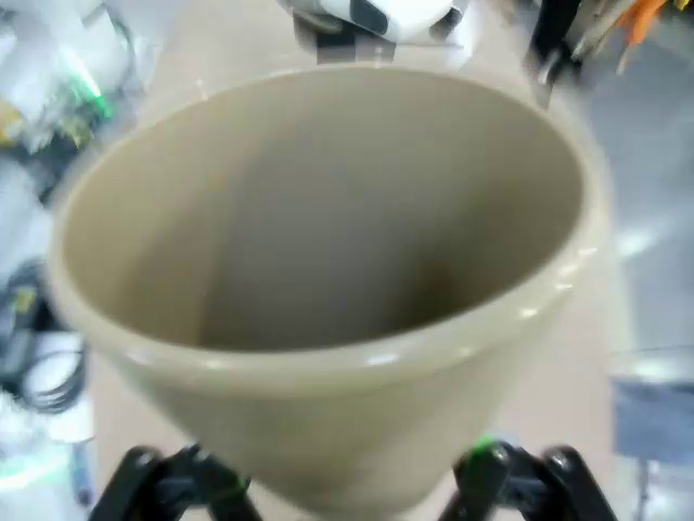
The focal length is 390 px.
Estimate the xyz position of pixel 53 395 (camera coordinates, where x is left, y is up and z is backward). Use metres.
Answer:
(0.426, -0.173, -0.438)

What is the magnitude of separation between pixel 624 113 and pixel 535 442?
2.233m

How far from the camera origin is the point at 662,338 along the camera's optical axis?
1415mm

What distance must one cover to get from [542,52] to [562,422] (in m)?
1.898

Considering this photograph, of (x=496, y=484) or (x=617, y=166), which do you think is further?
(x=617, y=166)

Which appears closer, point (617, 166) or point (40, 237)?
point (40, 237)

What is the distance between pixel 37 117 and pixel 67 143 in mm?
101

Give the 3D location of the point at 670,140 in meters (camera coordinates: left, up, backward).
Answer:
(-2.016, 0.845, -1.767)

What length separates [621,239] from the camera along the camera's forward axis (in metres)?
1.497

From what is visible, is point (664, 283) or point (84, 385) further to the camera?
point (664, 283)

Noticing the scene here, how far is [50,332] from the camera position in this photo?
1.517 ft

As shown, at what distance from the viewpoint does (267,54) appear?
46.2cm

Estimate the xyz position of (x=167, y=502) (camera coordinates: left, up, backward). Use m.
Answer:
(0.050, -0.062, -0.088)

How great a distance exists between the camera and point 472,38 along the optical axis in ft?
1.711

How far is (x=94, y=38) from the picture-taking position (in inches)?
19.52

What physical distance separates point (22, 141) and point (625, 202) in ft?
7.176

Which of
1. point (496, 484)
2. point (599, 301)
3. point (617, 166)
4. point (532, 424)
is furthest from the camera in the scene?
point (617, 166)

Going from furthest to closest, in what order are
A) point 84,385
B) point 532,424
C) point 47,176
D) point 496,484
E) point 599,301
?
point 47,176 → point 84,385 → point 599,301 → point 532,424 → point 496,484

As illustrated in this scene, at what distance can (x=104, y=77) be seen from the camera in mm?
558

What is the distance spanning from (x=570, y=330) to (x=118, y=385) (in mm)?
499

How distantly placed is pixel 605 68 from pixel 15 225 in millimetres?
2793

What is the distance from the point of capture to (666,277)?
1494 mm

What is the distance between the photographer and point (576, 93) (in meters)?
1.696
